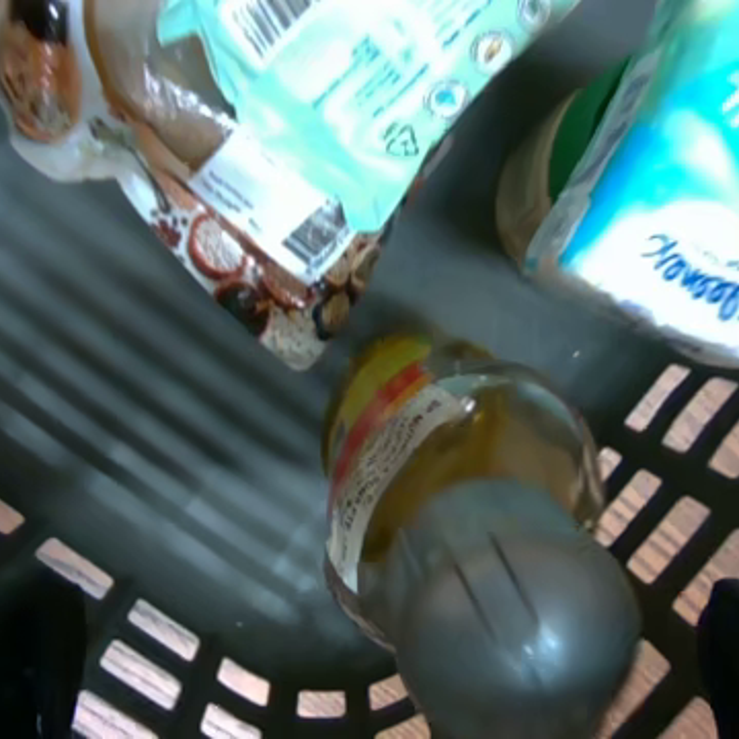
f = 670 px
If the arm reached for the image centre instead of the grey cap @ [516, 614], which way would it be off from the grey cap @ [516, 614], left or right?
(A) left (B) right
(A)
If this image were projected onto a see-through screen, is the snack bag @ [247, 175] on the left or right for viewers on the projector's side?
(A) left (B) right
(A)
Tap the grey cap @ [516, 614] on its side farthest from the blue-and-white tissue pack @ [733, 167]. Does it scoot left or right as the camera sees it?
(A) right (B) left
(A)
